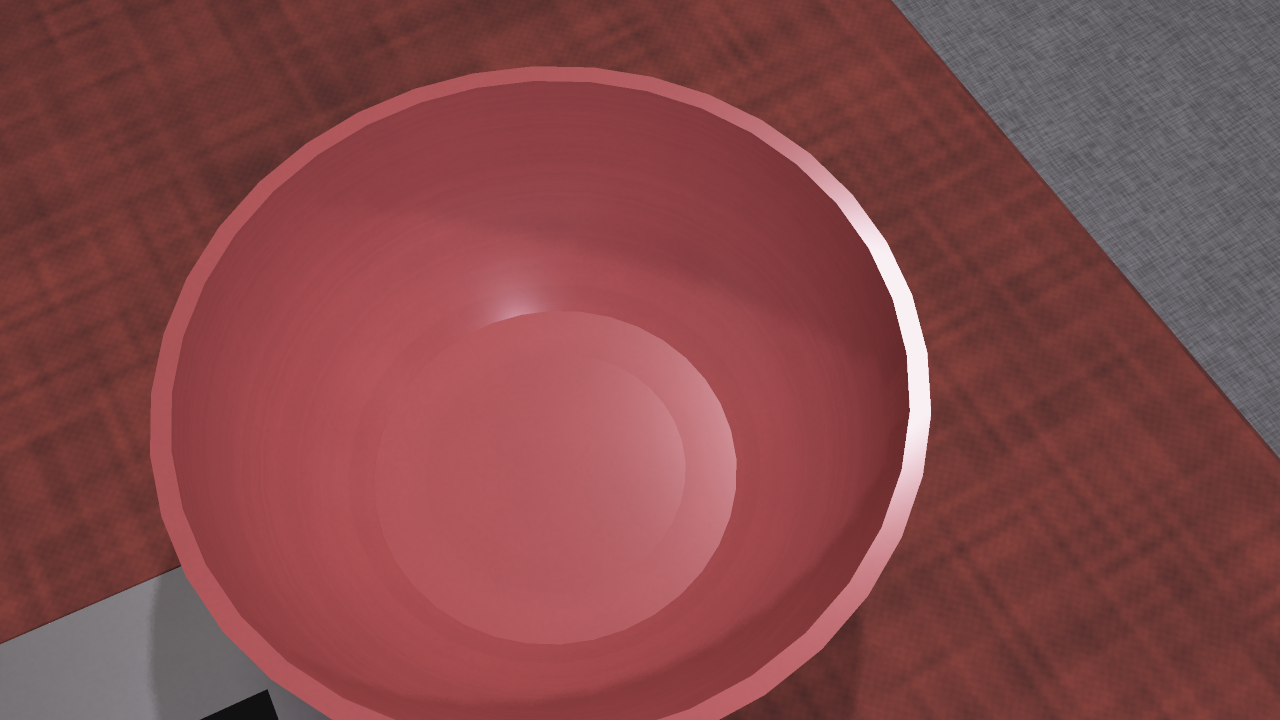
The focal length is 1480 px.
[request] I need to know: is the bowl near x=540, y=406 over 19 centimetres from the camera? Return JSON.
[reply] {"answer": true}
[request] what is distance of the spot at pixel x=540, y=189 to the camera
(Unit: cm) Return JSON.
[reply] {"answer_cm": 25.2}
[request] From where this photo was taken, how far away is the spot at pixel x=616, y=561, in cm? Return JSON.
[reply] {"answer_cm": 23.6}
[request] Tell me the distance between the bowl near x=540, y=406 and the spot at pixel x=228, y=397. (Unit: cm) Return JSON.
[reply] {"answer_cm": 5.1}
